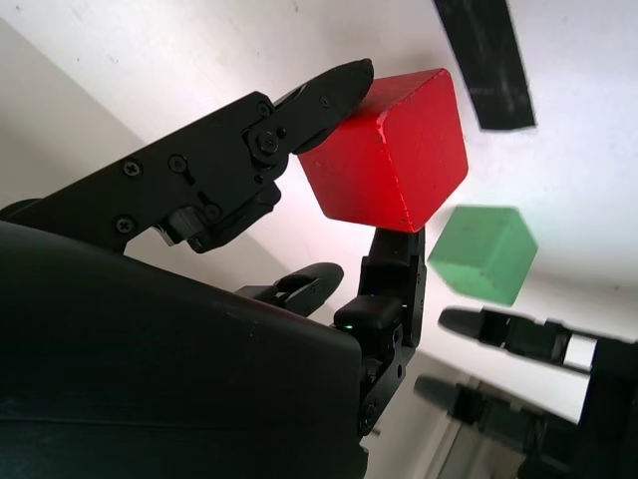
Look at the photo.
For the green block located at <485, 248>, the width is 2.5 inches.
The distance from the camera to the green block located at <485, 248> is 9.7 inches.
